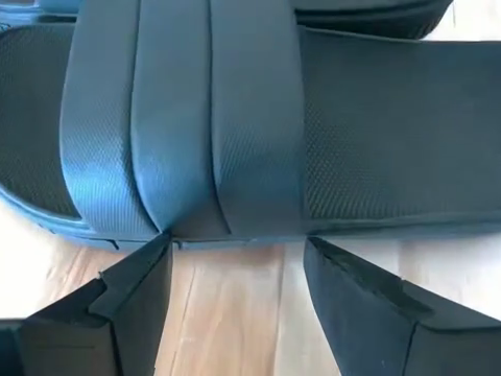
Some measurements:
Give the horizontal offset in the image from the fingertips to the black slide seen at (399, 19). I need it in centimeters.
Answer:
7.1 cm right, more or less.
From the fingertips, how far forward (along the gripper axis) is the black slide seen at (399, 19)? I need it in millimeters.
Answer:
About 64 mm.
